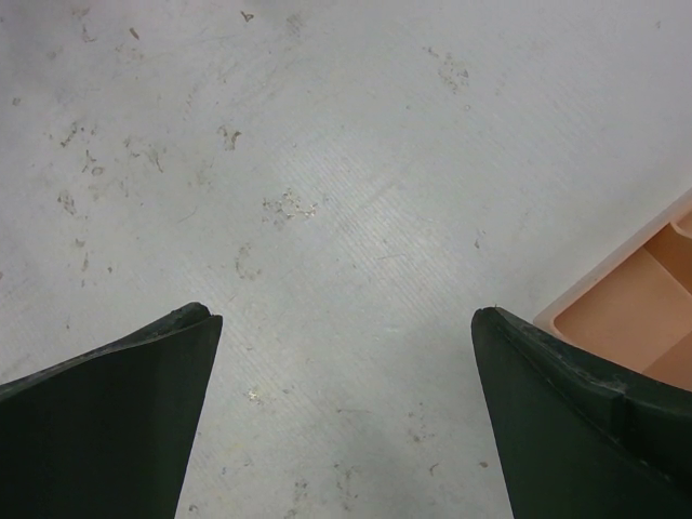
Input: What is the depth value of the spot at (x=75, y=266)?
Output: About 34.2 centimeters from the camera.
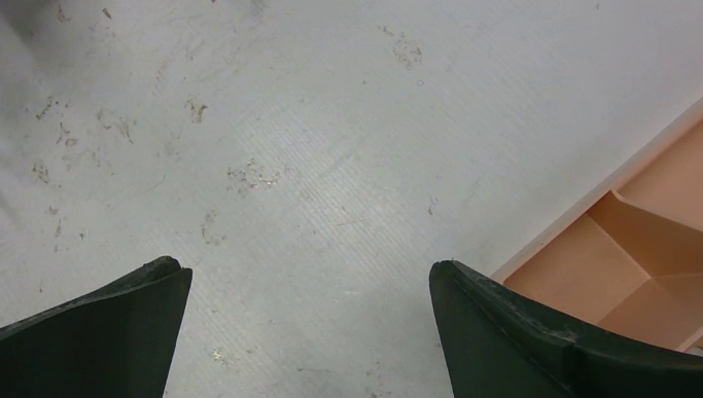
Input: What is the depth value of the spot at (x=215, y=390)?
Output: About 28.8 centimeters from the camera.
